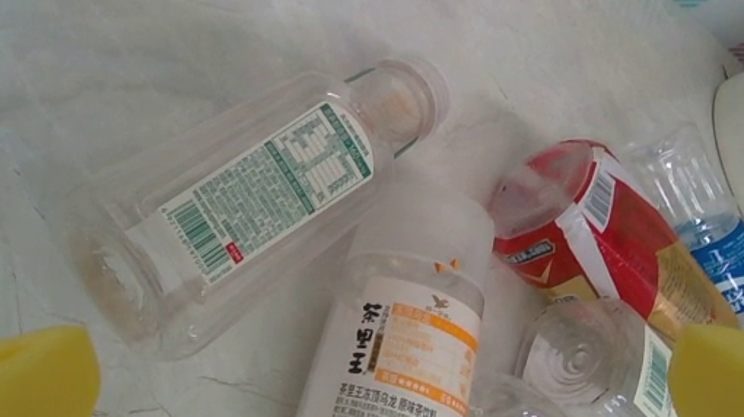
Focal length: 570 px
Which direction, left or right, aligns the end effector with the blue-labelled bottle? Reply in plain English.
The lateral correction needed for the blue-labelled bottle is to the right.

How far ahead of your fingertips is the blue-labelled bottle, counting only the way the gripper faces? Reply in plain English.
The approach depth from the fingertips to the blue-labelled bottle is about 24 centimetres.

